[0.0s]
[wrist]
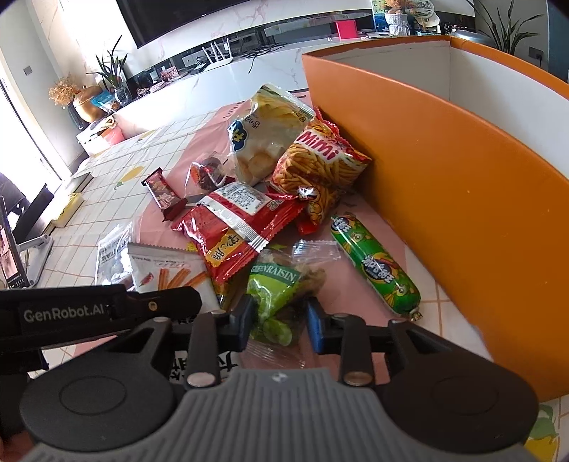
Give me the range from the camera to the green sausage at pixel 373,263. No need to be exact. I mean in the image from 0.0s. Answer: The green sausage at pixel 373,263 lies at roughly 162 mm from the camera.
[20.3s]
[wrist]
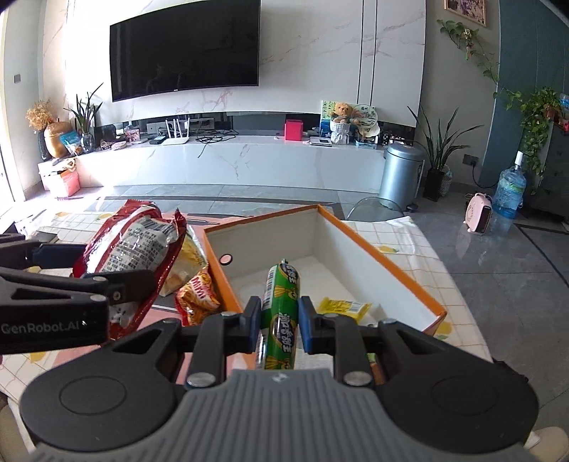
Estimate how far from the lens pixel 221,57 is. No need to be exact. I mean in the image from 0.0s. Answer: The z-distance from the camera to pixel 221,57 is 1523 mm.
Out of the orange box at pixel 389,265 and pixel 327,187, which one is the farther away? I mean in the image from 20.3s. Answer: Given the orange box at pixel 389,265 and pixel 327,187, the farther one from the lens is pixel 327,187.
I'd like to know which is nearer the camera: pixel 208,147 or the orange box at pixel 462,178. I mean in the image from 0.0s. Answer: Between pixel 208,147 and the orange box at pixel 462,178, the one closer to the camera is the orange box at pixel 462,178.
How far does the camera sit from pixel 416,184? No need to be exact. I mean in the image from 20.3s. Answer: From where the picture was taken, pixel 416,184 is about 1590 mm away.
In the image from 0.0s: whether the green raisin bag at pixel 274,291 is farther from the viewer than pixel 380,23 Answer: no
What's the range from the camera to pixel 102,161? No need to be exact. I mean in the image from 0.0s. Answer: The depth of pixel 102,161 is 542 mm.
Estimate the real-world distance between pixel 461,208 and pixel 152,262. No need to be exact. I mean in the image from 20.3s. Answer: The Euclidean distance from pixel 461,208 to pixel 152,262 measures 2181 mm.
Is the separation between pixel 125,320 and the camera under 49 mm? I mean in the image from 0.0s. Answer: no
